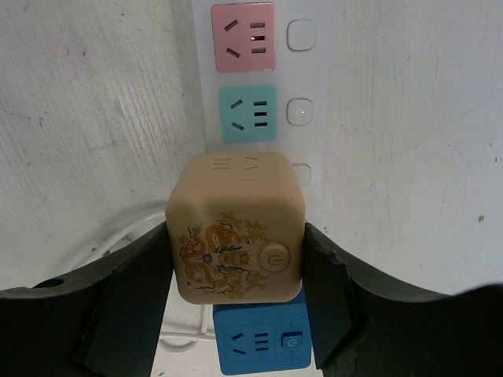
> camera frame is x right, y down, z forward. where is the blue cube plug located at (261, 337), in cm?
0.6, 8.7, 18.5
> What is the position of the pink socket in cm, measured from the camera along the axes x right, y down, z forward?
-0.4, -8.9, 16.5
